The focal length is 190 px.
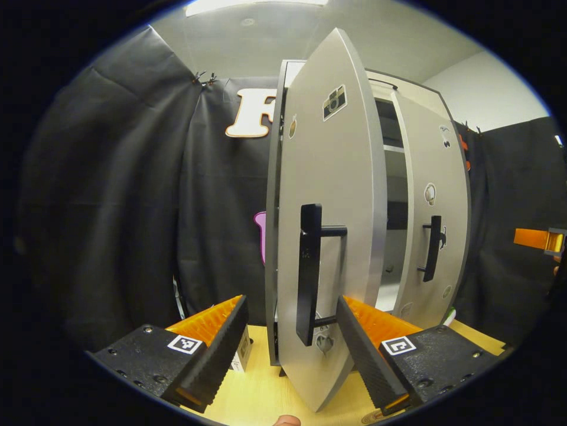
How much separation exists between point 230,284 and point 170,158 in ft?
1.857

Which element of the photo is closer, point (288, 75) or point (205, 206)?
point (288, 75)

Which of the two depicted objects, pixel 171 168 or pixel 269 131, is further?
pixel 269 131

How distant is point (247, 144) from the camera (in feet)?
2.162

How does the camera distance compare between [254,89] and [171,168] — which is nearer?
[171,168]

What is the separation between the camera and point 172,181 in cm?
55.1

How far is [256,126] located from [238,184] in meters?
0.264

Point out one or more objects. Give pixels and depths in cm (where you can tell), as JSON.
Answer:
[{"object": "book", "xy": [243, 355], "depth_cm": 42.9}, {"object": "table", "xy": [261, 393]}]

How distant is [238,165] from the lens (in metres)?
0.665

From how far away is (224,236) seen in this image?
2.186ft

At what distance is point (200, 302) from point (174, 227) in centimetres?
35.0

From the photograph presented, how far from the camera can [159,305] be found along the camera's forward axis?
0.438 m

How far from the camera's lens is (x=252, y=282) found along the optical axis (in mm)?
668

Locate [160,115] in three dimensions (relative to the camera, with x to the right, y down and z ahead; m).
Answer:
(-0.403, -0.356, 0.436)

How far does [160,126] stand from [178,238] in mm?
435

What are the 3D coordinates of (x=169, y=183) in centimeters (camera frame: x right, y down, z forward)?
(-37.7, -11.0, 53.4)

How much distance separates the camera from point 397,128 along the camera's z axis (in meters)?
0.507

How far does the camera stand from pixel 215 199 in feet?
2.171
